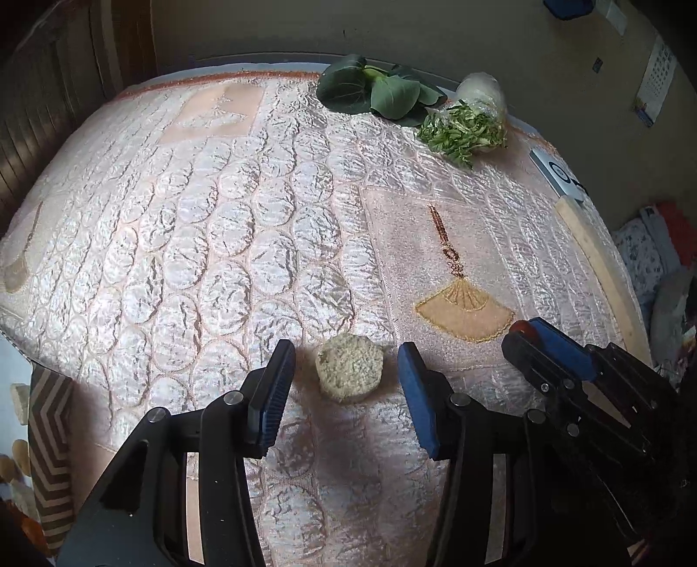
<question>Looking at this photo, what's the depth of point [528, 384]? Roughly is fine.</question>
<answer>I'd estimate 5 inches.</answer>
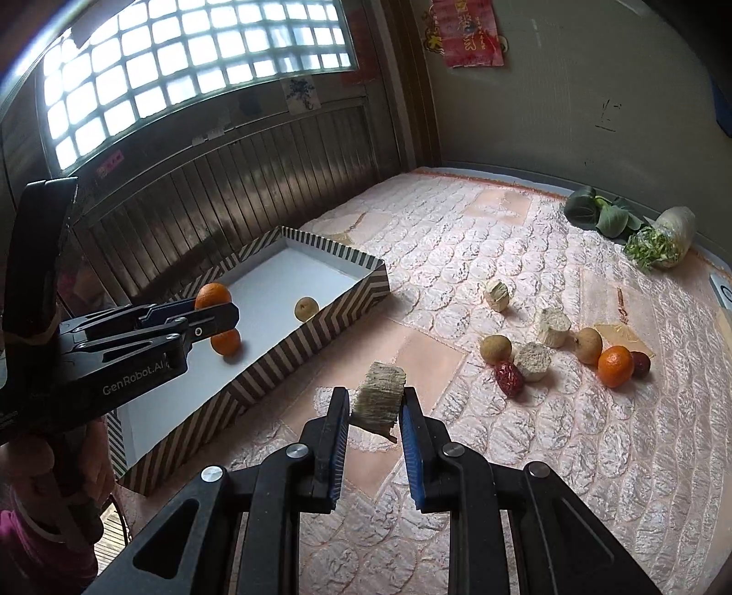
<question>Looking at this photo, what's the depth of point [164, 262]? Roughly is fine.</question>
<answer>I'd estimate 14 inches.</answer>
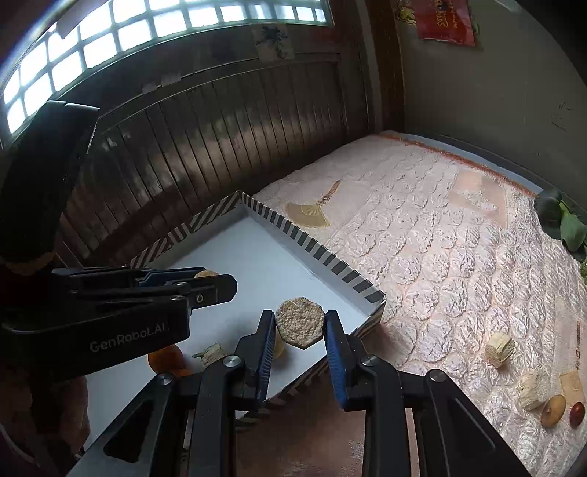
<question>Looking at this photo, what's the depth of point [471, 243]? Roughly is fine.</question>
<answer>I'd estimate 8 inches.</answer>
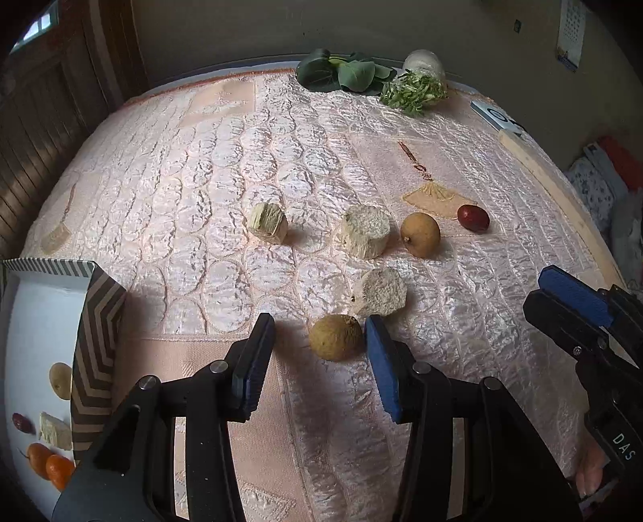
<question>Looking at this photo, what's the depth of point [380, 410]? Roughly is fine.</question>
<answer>I'd estimate 4 inches.</answer>
